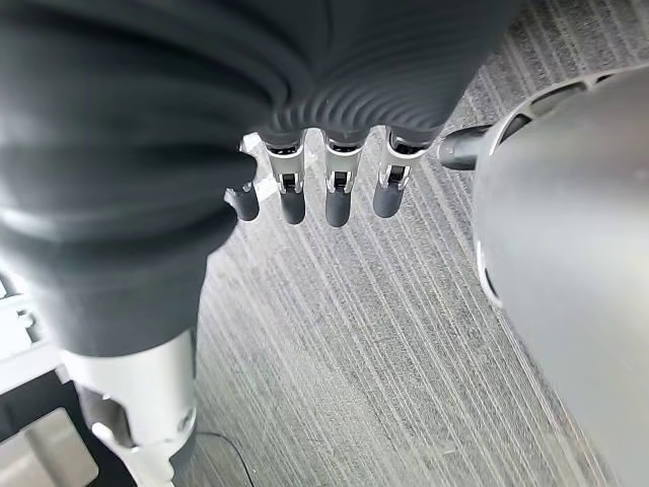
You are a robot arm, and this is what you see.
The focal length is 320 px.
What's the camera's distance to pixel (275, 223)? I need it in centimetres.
Approx. 78.2 centimetres.
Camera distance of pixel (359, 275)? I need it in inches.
Approx. 28.3 inches.
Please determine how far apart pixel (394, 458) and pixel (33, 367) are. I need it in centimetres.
Approx. 124.5 centimetres.
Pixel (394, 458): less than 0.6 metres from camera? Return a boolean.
False
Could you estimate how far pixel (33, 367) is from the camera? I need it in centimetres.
Approx. 114.1 centimetres.
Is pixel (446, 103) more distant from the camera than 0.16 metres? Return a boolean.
False
